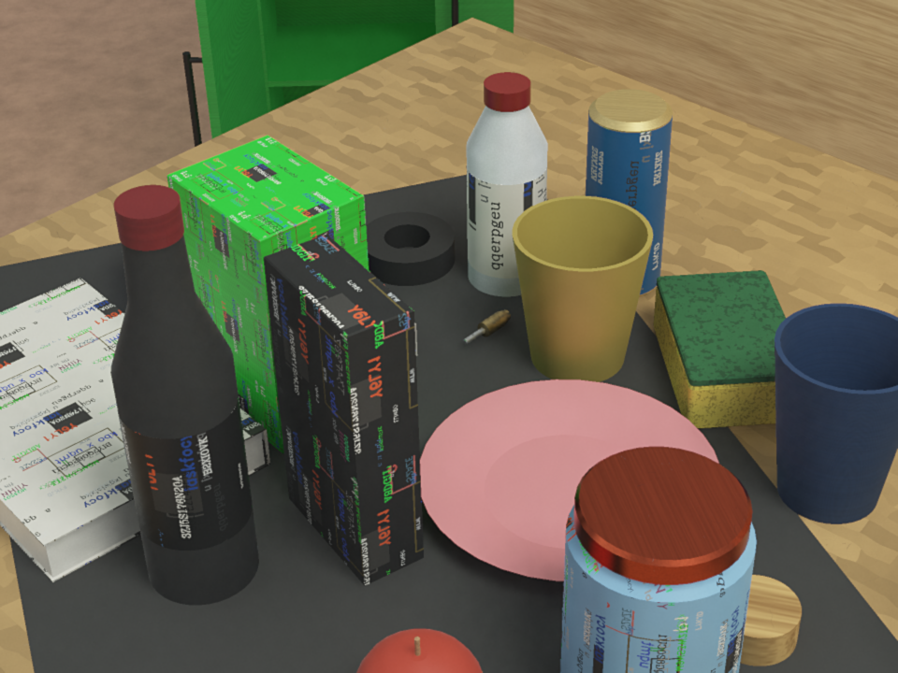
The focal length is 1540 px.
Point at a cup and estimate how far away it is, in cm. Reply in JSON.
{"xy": [580, 300], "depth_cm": 91.1}
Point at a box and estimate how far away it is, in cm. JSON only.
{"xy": [347, 405], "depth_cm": 75.4}
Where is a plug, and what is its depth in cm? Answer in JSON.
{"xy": [489, 325], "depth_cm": 99.8}
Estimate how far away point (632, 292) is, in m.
0.925
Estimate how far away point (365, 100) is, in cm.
127.3
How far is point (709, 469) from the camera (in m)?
0.701
